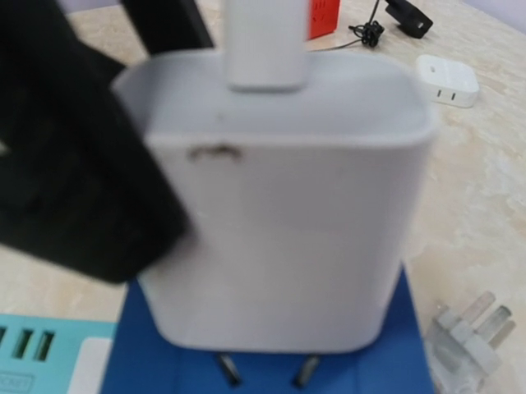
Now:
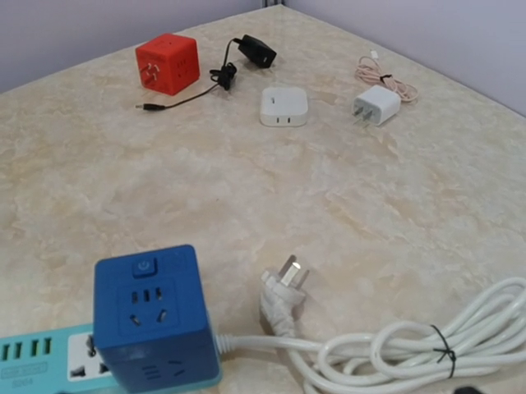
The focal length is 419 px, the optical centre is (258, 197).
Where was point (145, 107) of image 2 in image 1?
hidden
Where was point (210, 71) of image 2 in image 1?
[349, 27]
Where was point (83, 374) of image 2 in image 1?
out of view
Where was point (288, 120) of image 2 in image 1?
[453, 96]
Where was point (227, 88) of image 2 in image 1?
[372, 46]
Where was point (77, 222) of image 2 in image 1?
hidden
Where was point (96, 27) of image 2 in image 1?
out of view
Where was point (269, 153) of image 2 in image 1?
hidden
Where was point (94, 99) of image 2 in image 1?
hidden
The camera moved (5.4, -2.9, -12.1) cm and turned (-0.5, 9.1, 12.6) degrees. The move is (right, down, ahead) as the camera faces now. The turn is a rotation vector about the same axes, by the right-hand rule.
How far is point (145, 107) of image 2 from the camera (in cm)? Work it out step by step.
Same point in image 1: hidden, so can't triangulate
Estimated depth ≈ 50.6 cm
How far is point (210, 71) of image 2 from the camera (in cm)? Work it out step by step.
Same point in image 1: (349, 27)
Lens distortion: too large to triangulate
Estimated depth ≈ 57.2 cm
